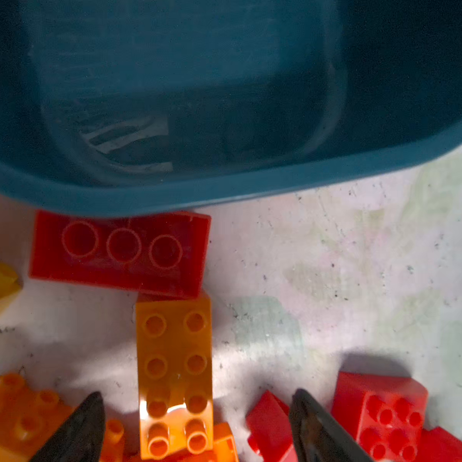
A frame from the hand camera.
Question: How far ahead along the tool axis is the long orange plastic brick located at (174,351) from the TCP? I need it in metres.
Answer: 0.016 metres

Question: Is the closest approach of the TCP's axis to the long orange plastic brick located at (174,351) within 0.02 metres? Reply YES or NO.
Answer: YES

